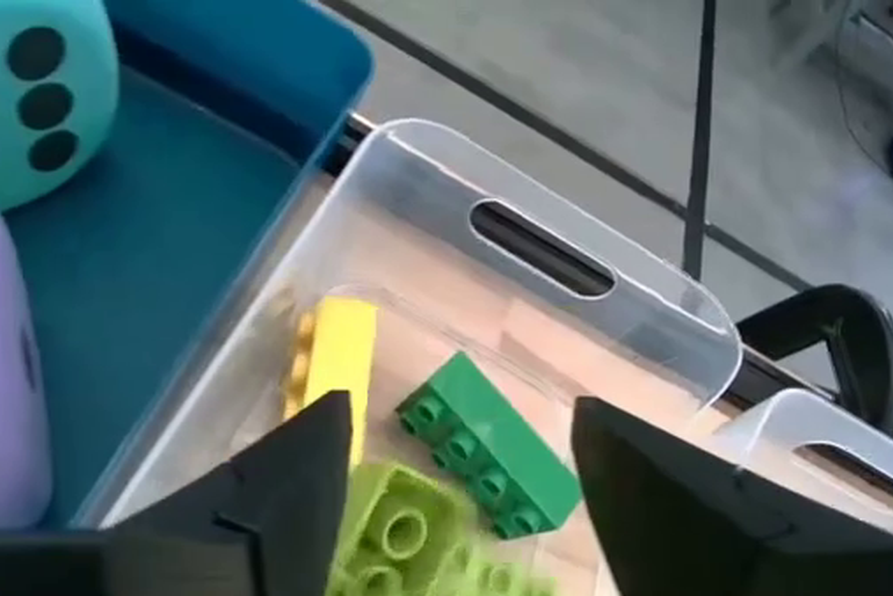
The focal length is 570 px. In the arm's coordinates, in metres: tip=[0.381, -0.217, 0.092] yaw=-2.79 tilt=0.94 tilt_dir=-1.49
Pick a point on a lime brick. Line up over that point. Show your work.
Lime brick: pixel (410, 538)
Spot straight below the gripper: (369, 493)
Offset right in the image ≈ 0.014 m
Offset up in the image ≈ -0.011 m
Image right, in the arm's axes = (cos(yaw), sin(yaw)) = (cos(-2.79), sin(-2.79)) = (-0.939, -0.344)
Image up, in the arm's axes = (-sin(yaw), cos(yaw)) = (0.344, -0.939)
Move = offset right × image right + offset up × image up = 0.014 × (-0.939, -0.344) + (-0.011) × (0.344, -0.939) = (-0.017, 0.006) m
Goal = tip + move = (0.381, -0.217) + (-0.017, 0.006) = (0.364, -0.211) m
Distance to move = √((-0.017)² + 0.006²) = 0.018 m
Already lined up (within 0.02 m)? 0.018 < 0.02, so yes
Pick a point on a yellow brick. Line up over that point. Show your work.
Yellow brick: pixel (326, 343)
Spot straight below the gripper: (369, 493)
Offset right in the image ≈ -0.015 m
Offset up in the image ≈ 0.046 m
Image right, in the arm's axes = (cos(yaw), sin(yaw)) = (cos(-2.79), sin(-2.79)) = (-0.939, -0.344)
Image up, in the arm's axes = (-sin(yaw), cos(yaw)) = (0.344, -0.939)
Move = offset right × image right + offset up × image up = -0.015 × (-0.939, -0.344) + 0.046 × (0.344, -0.939) = (0.030, -0.038) m
Goal = tip + move = (0.381, -0.217) + (0.030, -0.038) = (0.411, -0.255) m
Distance to move = √(0.030² + (-0.038)²) = 0.048 m
Already lined up (within 0.02 m)? 0.048 ≥ 0.02, so no
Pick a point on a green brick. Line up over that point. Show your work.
Green brick: pixel (489, 438)
Spot straight below the gripper: (369, 493)
Offset right in the image ≈ 0.042 m
Offset up in the image ≈ 0.023 m
Image right, in the arm's axes = (cos(yaw), sin(yaw)) = (cos(-2.79), sin(-2.79)) = (-0.939, -0.344)
Image up, in the arm's axes = (-sin(yaw), cos(yaw)) = (0.344, -0.939)
Move = offset right × image right + offset up × image up = 0.042 × (-0.939, -0.344) + 0.023 × (0.344, -0.939) = (-0.032, -0.036) m
Goal = tip + move = (0.381, -0.217) + (-0.032, -0.036) = (0.349, -0.253) m
Distance to move = √((-0.032)² + (-0.036)²) = 0.048 m
Already lined up (within 0.02 m)? 0.048 ≥ 0.02, so no
